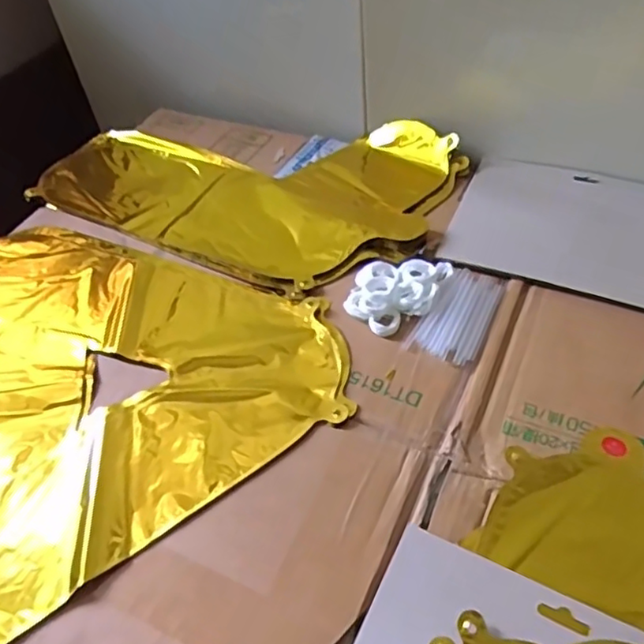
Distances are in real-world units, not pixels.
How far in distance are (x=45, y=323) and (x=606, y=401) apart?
0.440 m

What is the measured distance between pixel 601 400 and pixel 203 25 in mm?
986

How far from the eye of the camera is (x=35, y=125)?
3.229ft

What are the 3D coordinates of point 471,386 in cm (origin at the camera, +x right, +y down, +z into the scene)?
(10.8, 4.6, 44.6)

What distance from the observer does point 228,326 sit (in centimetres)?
49.9

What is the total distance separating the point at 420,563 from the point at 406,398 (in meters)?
0.119

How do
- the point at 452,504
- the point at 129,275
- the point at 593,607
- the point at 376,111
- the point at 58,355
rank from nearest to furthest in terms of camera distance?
1. the point at 593,607
2. the point at 452,504
3. the point at 58,355
4. the point at 129,275
5. the point at 376,111

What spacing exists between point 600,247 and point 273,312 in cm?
28.7

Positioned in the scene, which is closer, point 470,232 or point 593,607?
point 593,607

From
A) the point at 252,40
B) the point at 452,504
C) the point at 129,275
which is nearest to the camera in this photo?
the point at 452,504

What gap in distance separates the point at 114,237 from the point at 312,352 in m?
0.252

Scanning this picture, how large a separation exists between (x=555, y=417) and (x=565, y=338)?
7.6 cm

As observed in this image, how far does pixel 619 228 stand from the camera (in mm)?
543

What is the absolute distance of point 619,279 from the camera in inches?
19.90

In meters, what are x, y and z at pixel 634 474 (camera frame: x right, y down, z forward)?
(0.197, 0.096, 0.388)

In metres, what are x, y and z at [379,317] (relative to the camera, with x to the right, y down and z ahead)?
(0.046, -0.003, 0.491)

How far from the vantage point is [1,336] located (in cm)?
50.6

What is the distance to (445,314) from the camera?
484mm

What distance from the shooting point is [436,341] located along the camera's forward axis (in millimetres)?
471

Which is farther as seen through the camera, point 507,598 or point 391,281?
point 391,281

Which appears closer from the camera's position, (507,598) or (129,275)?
(507,598)

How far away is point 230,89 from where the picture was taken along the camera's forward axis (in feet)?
3.925

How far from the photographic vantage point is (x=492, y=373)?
453mm
